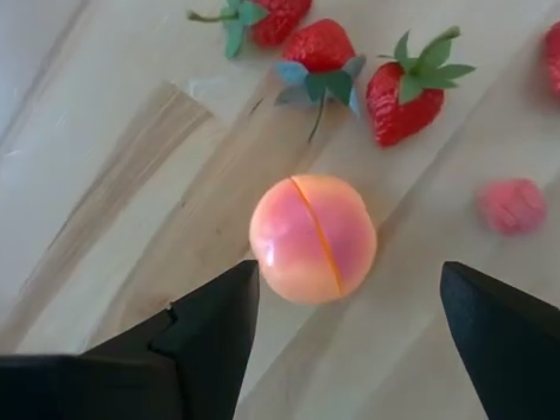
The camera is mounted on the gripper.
Along the tool axis, the pink-orange peach sits beyond the tool tip by 45 mm.
The gap from the gripper tips to the pale pink berry is around 97 mm.
The left/right gap between the gripper fingers and the pink-orange peach measures 11 mm to the left.
